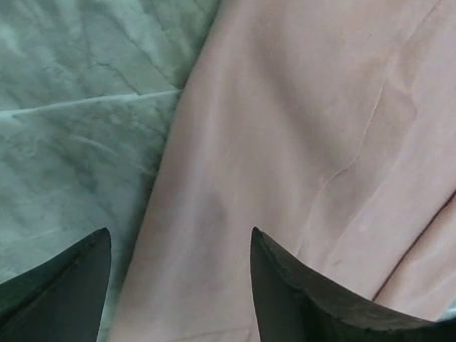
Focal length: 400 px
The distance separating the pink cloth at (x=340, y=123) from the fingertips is 9.3 centimetres.
